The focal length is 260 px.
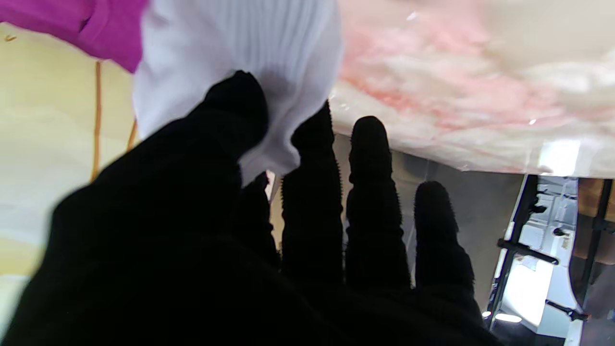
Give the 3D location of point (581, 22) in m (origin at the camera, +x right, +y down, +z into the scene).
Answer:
(0.107, -0.058, 0.101)

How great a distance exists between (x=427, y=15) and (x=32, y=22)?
386 millimetres

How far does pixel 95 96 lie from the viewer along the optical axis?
0.54m

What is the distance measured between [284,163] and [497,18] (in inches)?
4.27

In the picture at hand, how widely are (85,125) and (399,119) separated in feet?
2.02

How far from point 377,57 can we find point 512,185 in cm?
55.9

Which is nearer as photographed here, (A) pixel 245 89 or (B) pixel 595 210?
(A) pixel 245 89

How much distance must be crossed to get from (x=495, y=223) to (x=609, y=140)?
42.6 centimetres

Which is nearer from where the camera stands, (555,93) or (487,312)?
(555,93)

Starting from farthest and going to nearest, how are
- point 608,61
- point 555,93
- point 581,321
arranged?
point 581,321, point 555,93, point 608,61

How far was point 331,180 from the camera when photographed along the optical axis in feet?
0.38

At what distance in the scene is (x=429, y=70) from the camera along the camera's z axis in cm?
16.4

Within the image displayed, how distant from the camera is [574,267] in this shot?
29.47 inches

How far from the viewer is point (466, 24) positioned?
0.12 meters

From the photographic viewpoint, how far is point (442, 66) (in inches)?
6.09

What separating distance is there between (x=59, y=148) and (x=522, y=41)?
0.73m

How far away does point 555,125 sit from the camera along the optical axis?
0.654ft

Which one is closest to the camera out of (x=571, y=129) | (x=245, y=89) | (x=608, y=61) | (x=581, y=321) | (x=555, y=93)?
(x=245, y=89)

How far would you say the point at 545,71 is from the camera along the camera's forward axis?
136 millimetres

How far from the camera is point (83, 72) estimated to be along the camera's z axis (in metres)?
0.54

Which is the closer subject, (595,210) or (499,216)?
(499,216)

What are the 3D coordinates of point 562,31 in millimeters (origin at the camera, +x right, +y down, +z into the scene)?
(106, -58, 108)

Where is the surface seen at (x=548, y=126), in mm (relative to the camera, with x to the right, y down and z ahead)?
(188, -34, 205)
